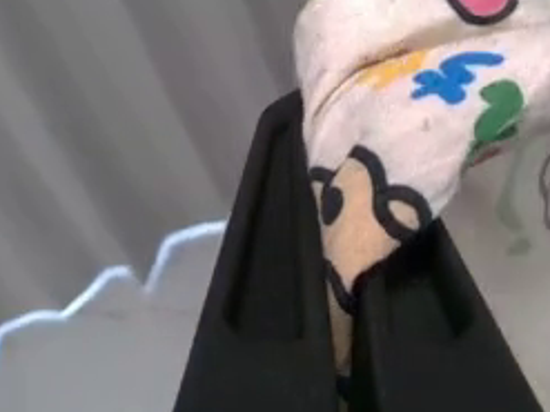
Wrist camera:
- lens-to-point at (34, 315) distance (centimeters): 158
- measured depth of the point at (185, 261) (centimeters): 159
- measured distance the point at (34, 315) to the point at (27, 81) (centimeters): 55
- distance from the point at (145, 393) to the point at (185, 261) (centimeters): 32
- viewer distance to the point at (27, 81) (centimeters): 129
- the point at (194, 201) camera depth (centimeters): 158
